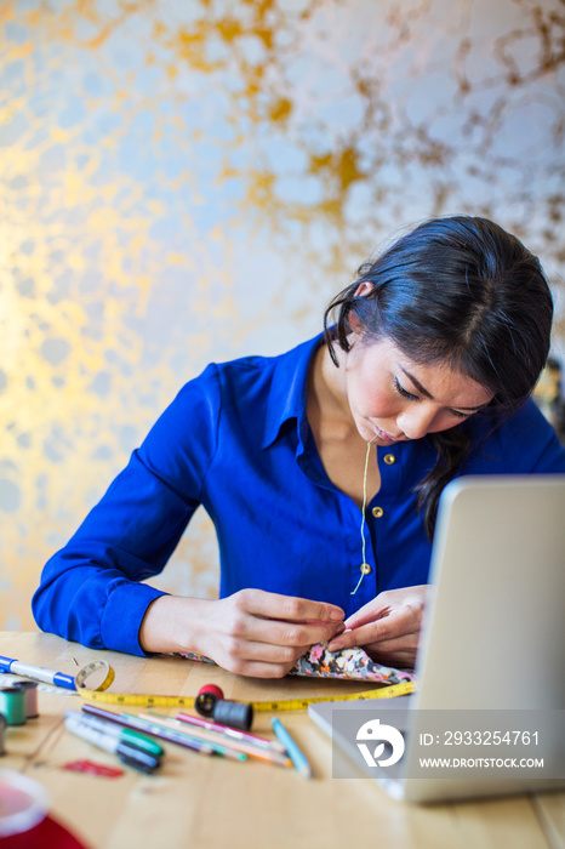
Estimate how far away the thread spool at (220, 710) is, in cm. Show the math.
Edge pixels: (197, 695), (252, 725)
Physical span across the view ≈ 7.9 cm
Apparent span = √((252 - 197)² + (725 - 695)²) = 63 px
Focal length ≈ 730 px
Depth = focal length × physical span / apparent span = 730 × 7.9 / 63 = 91.5 cm
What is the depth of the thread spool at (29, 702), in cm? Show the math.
Edge pixels: (21, 680), (36, 718)
Physical span across the view ≈ 5.2 cm
Apparent span = √((36 - 21)² + (718 - 680)²) = 41 px
Depth = focal length × physical span / apparent span = 730 × 5.2 / 41 = 92.6 cm
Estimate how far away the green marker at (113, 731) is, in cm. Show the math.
Edge pixels: (69, 710), (164, 753)
Physical span across the view ≈ 12.1 cm
Apparent span = √((164 - 69)² + (753 - 710)²) = 104 px
Depth = focal length × physical span / apparent span = 730 × 12.1 / 104 = 84.9 cm
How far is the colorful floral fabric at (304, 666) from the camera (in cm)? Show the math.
Edge pixels: (176, 655), (412, 677)
Physical span across the view ≈ 37.3 cm
Apparent span = √((412 - 176)² + (677 - 655)²) = 237 px
Depth = focal length × physical span / apparent span = 730 × 37.3 / 237 = 114.9 cm
